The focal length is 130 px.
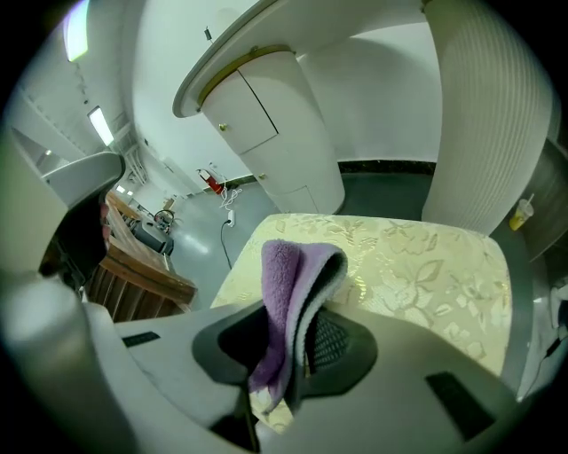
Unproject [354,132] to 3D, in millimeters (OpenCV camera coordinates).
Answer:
(378, -529, 585)

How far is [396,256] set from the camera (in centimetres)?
9.4

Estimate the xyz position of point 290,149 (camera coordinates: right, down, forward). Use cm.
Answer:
(1.9, -26.2, 39.7)

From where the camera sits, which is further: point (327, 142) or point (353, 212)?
point (353, 212)

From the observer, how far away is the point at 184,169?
2.09 metres

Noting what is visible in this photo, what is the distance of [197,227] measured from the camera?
1.56 metres

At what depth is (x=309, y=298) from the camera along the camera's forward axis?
81 millimetres

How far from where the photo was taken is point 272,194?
592 mm

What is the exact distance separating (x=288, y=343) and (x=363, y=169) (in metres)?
0.95

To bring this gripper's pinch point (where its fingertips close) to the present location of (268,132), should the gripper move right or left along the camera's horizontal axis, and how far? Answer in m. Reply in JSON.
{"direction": "left", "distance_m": 0.042}

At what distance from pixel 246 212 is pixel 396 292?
1181mm

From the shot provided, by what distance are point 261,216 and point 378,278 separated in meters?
0.96

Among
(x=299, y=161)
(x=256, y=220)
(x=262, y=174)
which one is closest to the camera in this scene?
(x=299, y=161)

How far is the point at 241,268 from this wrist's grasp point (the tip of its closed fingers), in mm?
88

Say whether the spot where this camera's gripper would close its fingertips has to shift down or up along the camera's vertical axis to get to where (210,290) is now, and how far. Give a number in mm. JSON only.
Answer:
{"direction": "down", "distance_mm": 370}

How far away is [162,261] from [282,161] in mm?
1823

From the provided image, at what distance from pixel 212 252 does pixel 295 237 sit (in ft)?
3.69

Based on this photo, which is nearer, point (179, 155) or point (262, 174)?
point (262, 174)

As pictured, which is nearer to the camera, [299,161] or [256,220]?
[299,161]

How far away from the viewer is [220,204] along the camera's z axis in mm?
1587

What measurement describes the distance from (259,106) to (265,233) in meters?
0.36

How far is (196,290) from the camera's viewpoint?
879 mm

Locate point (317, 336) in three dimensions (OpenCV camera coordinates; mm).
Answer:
(22, 72, 75)

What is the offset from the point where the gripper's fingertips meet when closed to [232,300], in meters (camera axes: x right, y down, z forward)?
(-0.058, 0.034, 0.042)

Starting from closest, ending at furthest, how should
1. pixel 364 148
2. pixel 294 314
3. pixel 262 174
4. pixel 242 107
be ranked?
pixel 294 314, pixel 242 107, pixel 262 174, pixel 364 148

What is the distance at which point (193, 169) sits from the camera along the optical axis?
189.8cm

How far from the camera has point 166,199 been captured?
11.716ft
